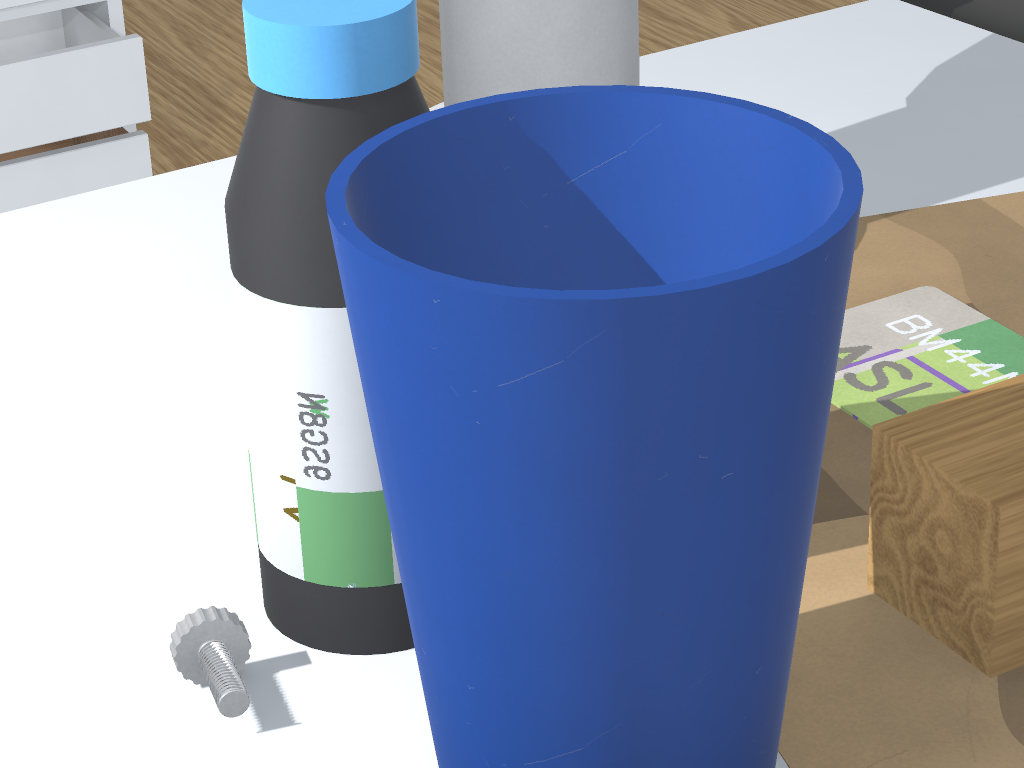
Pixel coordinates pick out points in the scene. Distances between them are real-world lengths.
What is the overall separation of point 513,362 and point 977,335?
243 mm

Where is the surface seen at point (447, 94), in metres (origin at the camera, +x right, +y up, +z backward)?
(-0.015, 0.068, -0.589)

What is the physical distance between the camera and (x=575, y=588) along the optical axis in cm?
37.9

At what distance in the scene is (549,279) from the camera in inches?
16.95

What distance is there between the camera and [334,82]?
1.397 ft

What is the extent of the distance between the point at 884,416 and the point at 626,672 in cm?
17.2

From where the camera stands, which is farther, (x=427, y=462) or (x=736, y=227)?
(x=736, y=227)

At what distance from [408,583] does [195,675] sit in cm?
7.5

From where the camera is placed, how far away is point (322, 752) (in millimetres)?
446

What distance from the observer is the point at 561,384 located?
1.175ft

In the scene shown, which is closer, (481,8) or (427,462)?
(427,462)

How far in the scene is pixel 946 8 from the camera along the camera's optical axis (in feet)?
2.01

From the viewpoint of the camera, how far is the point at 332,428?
45.0cm

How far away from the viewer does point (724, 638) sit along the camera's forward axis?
1.282 ft

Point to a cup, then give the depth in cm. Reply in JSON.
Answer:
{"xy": [599, 419], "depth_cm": 36.1}

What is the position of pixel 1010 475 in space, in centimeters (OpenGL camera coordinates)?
(8.9, -1.6, -45.1)

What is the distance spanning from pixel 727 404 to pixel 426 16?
243.9cm

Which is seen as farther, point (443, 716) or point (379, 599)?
point (379, 599)
